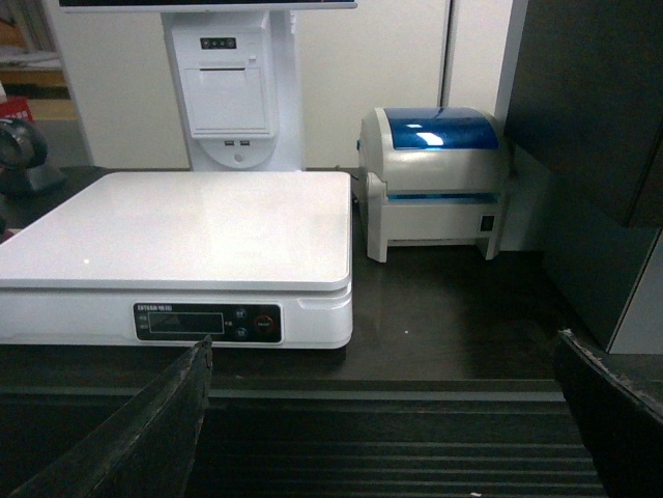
Prompt: What distance separates point (192, 74) from the camera?
Response: 0.57 m

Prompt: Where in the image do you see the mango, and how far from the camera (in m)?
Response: mango not visible

Prompt: Find a white-and-blue printer and give the pixel.
Response: (435, 177)

